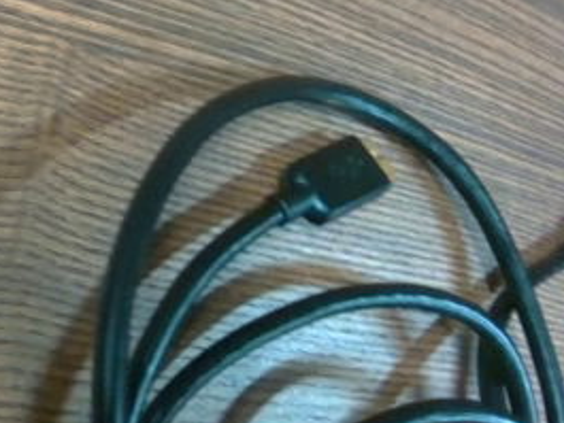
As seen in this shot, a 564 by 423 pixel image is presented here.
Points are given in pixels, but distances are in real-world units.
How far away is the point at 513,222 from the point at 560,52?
0.169ft

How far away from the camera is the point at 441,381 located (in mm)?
192

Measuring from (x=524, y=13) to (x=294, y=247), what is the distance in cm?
10.0

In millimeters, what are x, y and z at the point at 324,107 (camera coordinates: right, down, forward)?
(9, -24, 166)

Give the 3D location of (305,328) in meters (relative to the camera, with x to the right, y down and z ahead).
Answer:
(0.005, 0.027, 0.162)

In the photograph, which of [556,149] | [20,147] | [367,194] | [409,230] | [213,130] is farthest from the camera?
[556,149]

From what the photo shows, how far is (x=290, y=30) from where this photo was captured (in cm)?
15.9

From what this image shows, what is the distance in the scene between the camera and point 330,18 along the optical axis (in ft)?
0.55

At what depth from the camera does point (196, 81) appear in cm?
14.4

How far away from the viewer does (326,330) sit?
0.547 ft

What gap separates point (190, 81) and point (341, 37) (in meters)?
0.04

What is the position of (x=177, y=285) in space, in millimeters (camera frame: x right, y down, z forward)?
(-21, 15, 136)

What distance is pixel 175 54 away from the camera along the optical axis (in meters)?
0.14

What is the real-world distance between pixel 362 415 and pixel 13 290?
95 mm

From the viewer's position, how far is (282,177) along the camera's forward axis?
0.16 meters

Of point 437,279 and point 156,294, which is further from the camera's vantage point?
point 437,279

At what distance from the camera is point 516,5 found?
20.8 cm

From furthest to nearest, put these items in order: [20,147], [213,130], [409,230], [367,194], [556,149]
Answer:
[556,149] → [409,230] → [367,194] → [213,130] → [20,147]

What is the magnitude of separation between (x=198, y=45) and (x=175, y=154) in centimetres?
2.4

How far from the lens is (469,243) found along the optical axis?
19.9 cm

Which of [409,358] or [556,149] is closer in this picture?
[409,358]

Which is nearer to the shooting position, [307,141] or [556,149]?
[307,141]

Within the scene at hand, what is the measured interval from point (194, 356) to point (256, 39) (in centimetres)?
6.9
